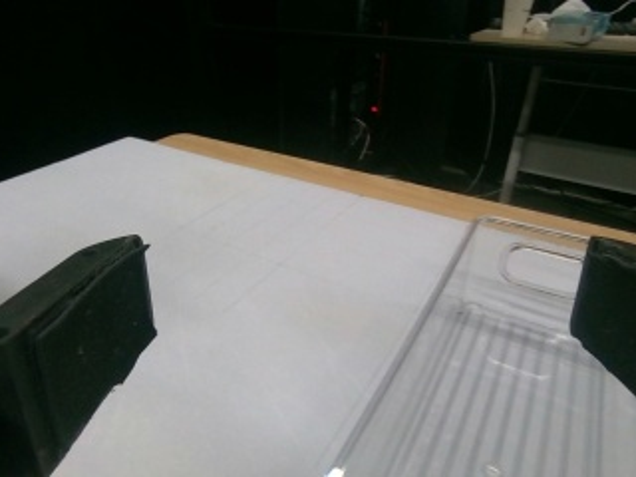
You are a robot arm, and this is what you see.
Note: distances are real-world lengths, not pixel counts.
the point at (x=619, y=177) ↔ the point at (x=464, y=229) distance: 144 centimeters
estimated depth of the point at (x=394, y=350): 28 centimeters
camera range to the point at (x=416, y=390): 25 centimeters
